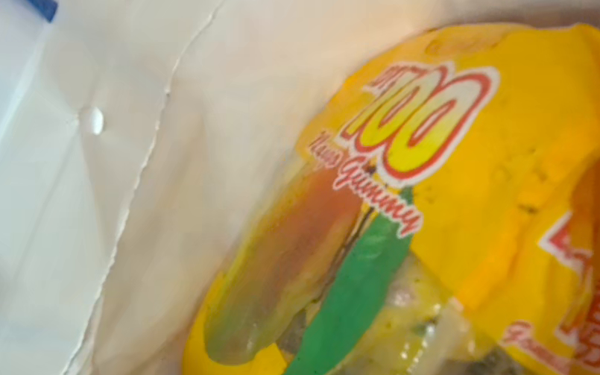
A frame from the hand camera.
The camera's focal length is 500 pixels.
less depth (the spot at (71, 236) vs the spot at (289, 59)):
the spot at (71, 236)
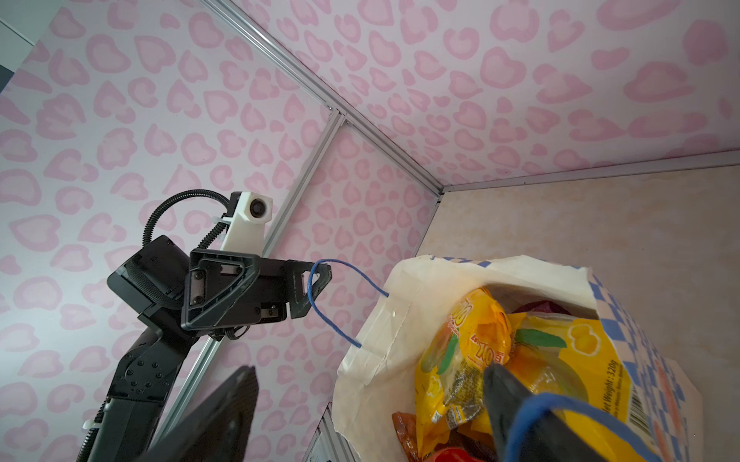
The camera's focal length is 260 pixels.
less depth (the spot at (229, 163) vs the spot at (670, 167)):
the spot at (670, 167)
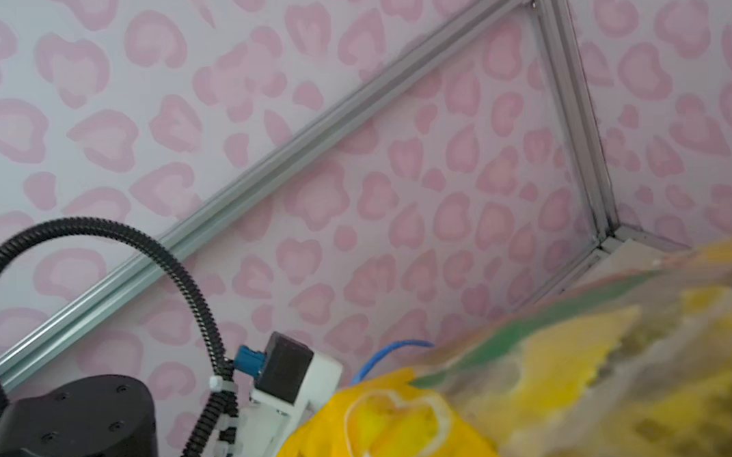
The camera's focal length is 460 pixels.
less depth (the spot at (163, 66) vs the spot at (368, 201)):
the spot at (163, 66)
